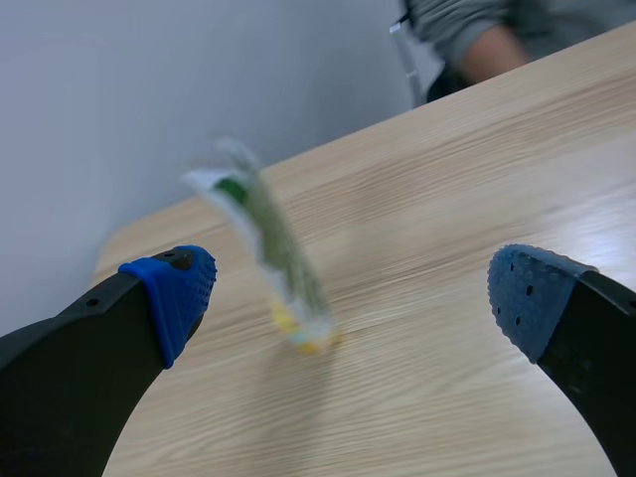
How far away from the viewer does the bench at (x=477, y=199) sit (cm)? 35.8 cm.
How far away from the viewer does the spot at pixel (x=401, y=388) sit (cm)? 28.3 cm.
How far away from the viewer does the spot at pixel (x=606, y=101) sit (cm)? 36.8 cm.
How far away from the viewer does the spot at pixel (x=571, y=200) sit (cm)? 32.1 cm.
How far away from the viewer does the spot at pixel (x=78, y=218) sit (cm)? 54.3 cm.
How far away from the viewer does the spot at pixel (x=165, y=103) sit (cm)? 56.3 cm.
